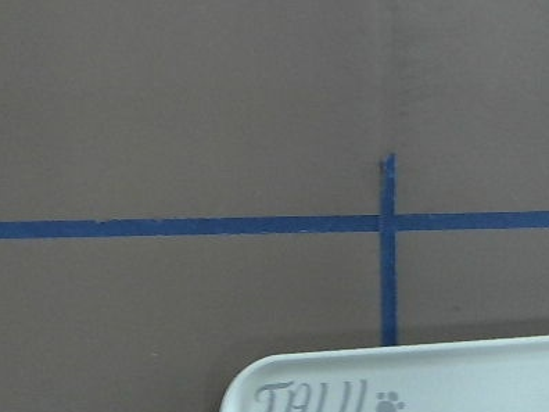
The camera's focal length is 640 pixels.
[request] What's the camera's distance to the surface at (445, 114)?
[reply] 0.383 m.
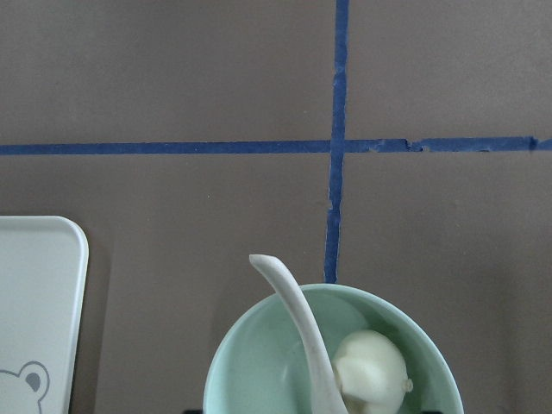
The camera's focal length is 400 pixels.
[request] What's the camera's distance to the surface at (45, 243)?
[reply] 0.341 m.
